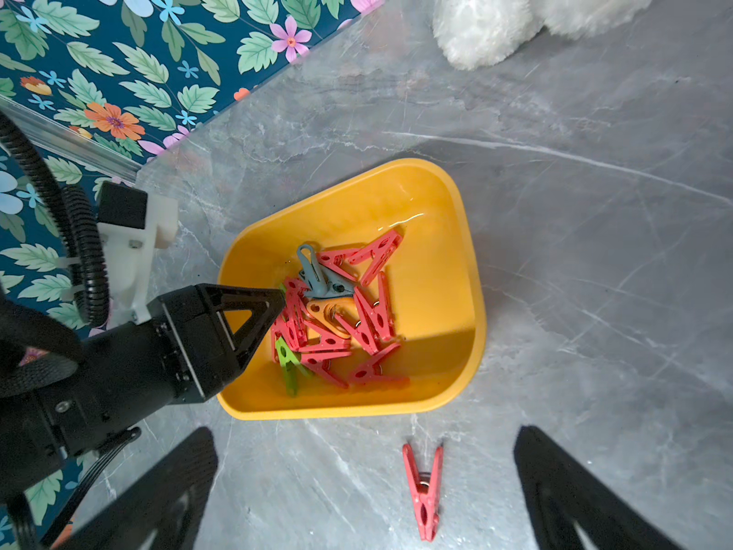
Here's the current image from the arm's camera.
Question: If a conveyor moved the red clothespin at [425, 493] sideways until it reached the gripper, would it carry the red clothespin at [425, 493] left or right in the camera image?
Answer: Left.

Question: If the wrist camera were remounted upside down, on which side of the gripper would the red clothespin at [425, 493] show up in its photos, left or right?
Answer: Left.

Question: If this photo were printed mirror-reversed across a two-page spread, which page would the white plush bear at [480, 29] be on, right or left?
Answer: Left.

